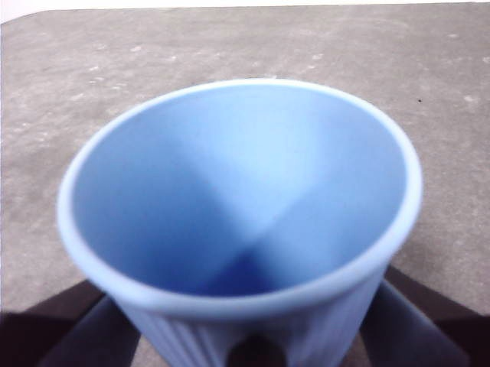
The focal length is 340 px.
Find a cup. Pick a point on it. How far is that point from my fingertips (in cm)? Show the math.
Where the fingertips would meet: at (250, 248), depth ~ 13.4 cm
Cup: at (237, 209), depth ~ 13.2 cm
Forward = object depth - fingertip depth = 13.2 - 13.4 = -0.2 cm
Right of the fingertips ~ -0.5 cm
Down from the fingertips ~ -1.5 cm
Distance = sqrt(forward**2 + right**2 + down**2) = sqrt((-0.2)**2 + (-0.5)**2 + (-1.5)**2) = 1.6 cm
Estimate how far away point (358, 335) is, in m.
0.151
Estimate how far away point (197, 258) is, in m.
0.133
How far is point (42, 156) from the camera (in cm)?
29.6
